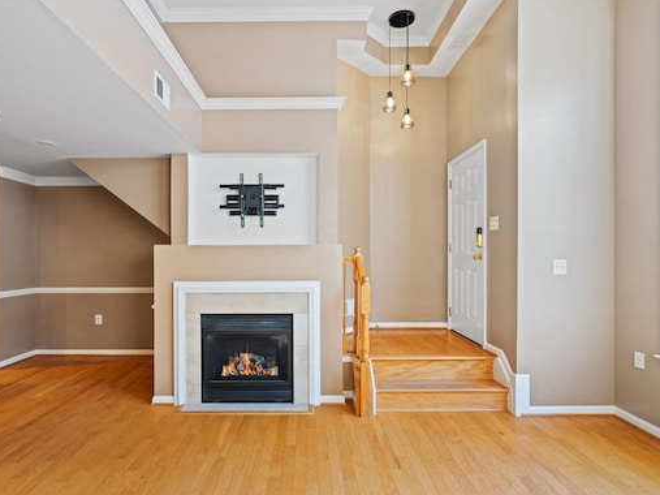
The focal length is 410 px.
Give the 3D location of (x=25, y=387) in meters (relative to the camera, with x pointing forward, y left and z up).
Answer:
(3.89, 3.04, -1.40)

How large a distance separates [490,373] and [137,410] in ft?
10.1

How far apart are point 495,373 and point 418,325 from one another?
4.63ft

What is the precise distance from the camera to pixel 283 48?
12.7ft

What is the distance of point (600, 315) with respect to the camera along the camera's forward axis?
3443 millimetres

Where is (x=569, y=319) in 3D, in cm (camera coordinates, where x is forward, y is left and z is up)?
(343, -193, -59)

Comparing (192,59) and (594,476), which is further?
(192,59)

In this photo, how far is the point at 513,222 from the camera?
350 cm

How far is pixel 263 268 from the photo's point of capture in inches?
144

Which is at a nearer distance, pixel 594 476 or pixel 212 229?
pixel 594 476

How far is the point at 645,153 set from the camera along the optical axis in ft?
10.5

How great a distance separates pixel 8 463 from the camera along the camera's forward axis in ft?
8.16

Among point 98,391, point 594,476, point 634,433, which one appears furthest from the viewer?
point 98,391

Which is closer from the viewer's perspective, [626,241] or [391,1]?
[626,241]

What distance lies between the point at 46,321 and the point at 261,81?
4.19 m

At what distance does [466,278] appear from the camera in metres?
4.47

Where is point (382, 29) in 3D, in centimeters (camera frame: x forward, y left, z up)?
(446, -55, 233)

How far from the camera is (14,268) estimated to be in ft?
15.7

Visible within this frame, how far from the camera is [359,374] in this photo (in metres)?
3.39

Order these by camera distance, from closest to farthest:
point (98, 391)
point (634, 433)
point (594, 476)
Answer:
point (594, 476), point (634, 433), point (98, 391)

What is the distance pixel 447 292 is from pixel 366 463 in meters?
2.79

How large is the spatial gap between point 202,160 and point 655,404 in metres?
4.07

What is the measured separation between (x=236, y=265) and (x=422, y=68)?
3197 mm
